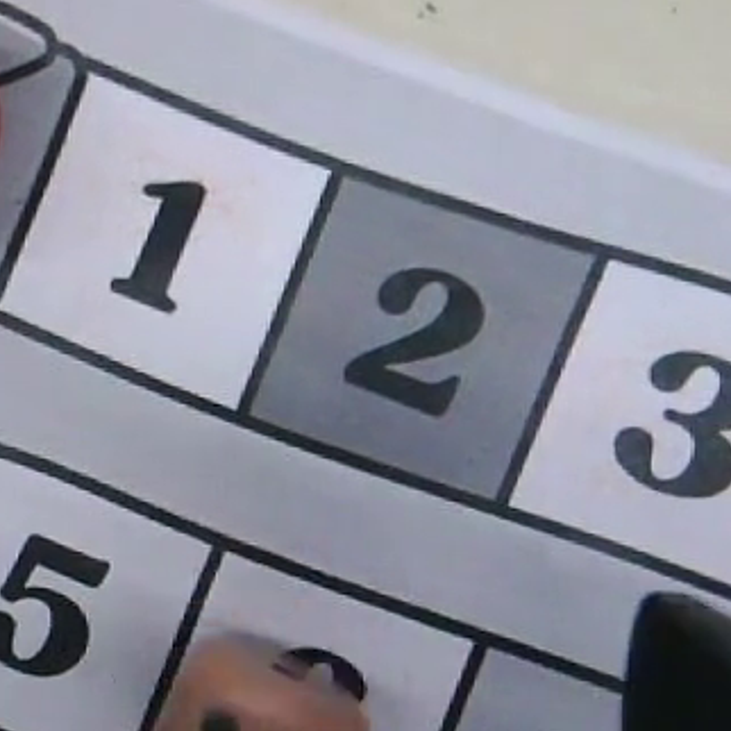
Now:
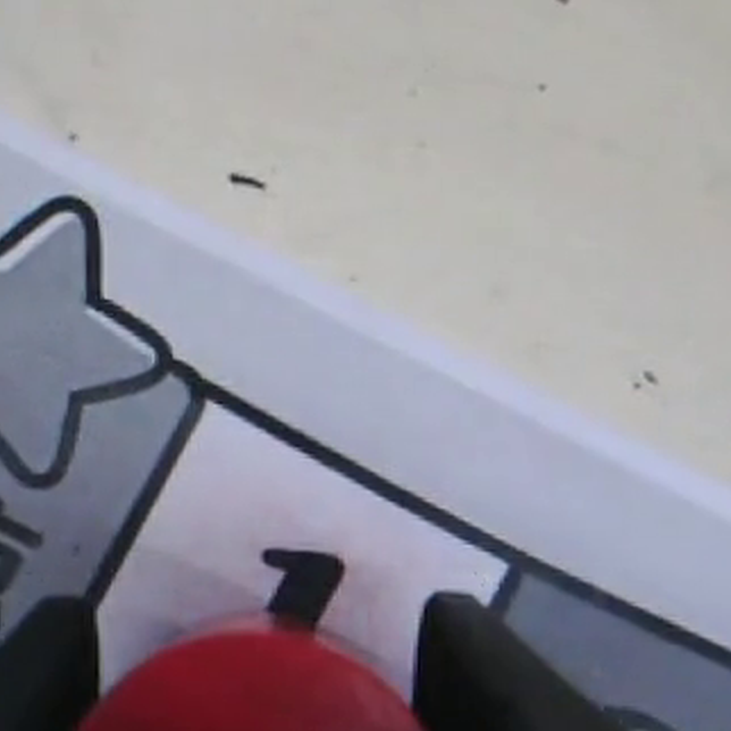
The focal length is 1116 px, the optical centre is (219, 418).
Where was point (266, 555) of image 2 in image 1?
[146, 188]
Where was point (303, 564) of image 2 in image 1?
[175, 192]
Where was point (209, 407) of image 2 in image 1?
[91, 78]
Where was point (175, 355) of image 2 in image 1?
[60, 39]
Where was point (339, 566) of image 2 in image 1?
[202, 190]
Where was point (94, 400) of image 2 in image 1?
[2, 84]
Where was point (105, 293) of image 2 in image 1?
out of view
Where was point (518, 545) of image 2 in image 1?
[337, 155]
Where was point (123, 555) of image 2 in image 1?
[38, 201]
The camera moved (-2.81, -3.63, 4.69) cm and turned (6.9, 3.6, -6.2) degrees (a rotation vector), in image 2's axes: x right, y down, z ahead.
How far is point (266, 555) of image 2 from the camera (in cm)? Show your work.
In image 1: (146, 188)
Lens distortion: small
Without the rotation = (146, 188) rotated by (-6.9, -3.6, 6.2) degrees = (95, 314)
Shift in y = 314 - 555 = -241 px
Pixels from centre = 314 - 418 = -104 px
Depth = (focal length * move down - pixels from centre * move ahead) / shift = (1116 * (-3.63) - (-104) * 4.69) / (-241) = (-4051.08 - (-487.76)) / (-241) = -3563.32 / (-241) = 14.8 cm
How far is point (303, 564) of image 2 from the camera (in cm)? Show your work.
In image 1: (175, 192)
Lens distortion: small
Without the rotation = (175, 192) rotated by (-6.9, -3.6, 6.2) degrees = (123, 321)
Shift in y = 321 - 564 = -243 px
Pixels from centre = 321 - 418 = -97 px
Depth = (focal length * move down - pixels from centre * move ahead) / shift = (1116 * (-3.63) - (-97) * 4.69) / (-243) = (-4051.08 - (-454.93)) / (-243) = -3596.15 / (-243) = 14.8 cm
